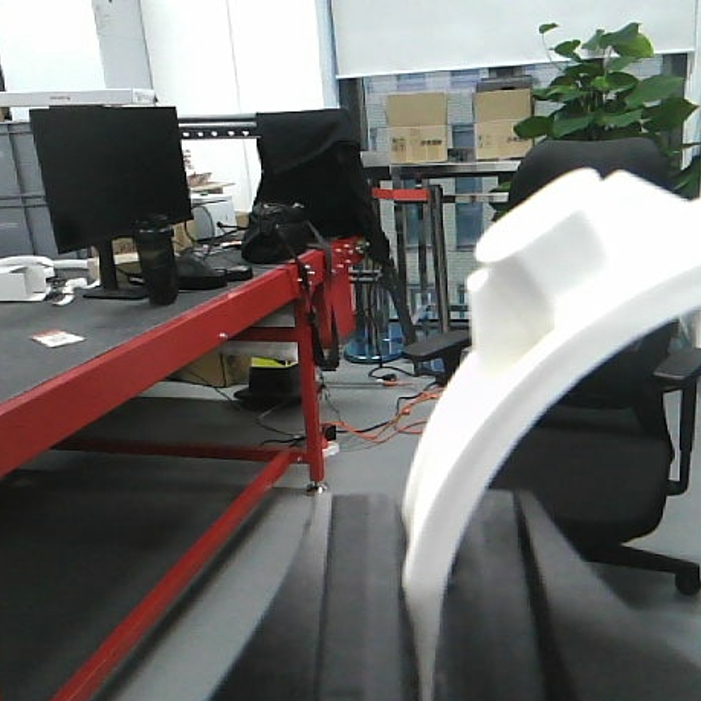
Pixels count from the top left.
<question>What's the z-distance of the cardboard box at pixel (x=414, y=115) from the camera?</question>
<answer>The camera is 325.4 cm from the cardboard box at pixel (x=414, y=115).</answer>
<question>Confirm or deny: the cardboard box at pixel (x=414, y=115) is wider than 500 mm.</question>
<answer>no</answer>
